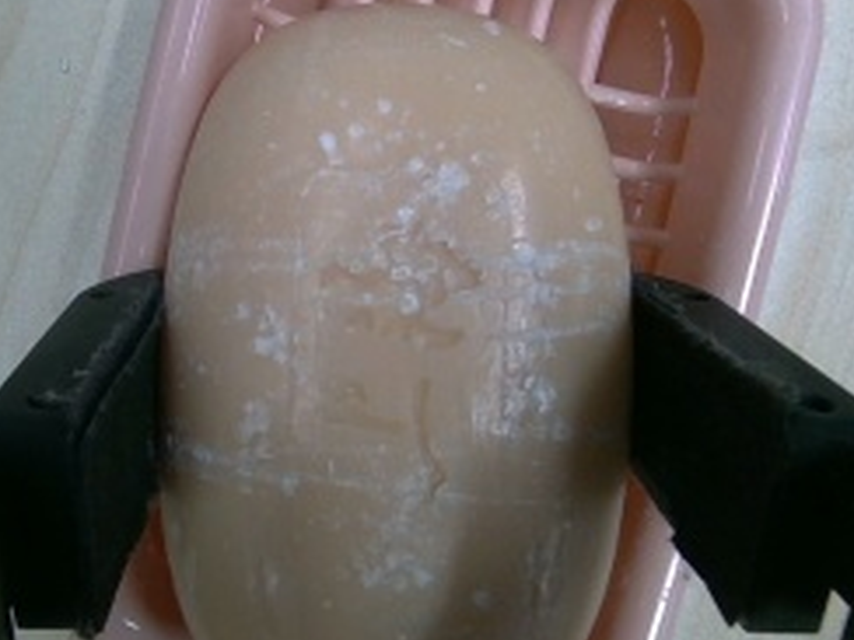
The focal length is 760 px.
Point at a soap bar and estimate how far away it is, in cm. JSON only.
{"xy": [397, 351], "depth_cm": 7.5}
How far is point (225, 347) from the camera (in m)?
0.078
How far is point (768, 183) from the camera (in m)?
0.095
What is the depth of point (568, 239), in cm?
7.8
